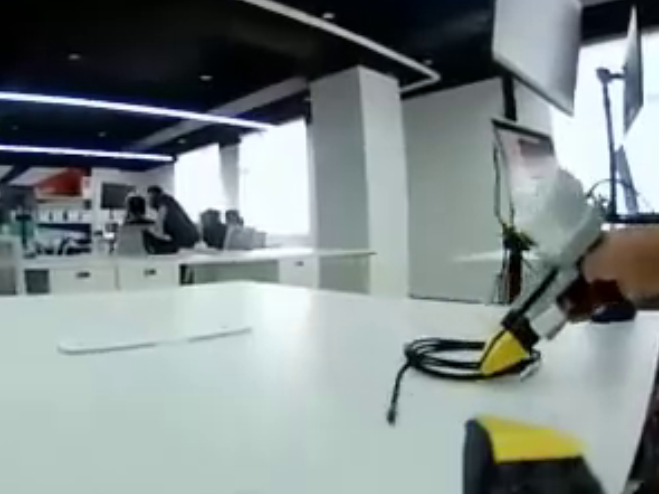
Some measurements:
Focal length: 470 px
Query: Which has the lower depth value, the spot at (595,229) or the spot at (21,162)? Tell me briefly.
Result: I'd say the spot at (595,229).
Query: Using depth, how far is the spot at (595,229) from the spot at (99,103)? Tell me briefly.
Result: Estimated: 5.65 metres.
Query: For this image, is the camera closer to the spot at (599,240) or not, when compared with the spot at (50,126)? (Y/N)
Result: Y
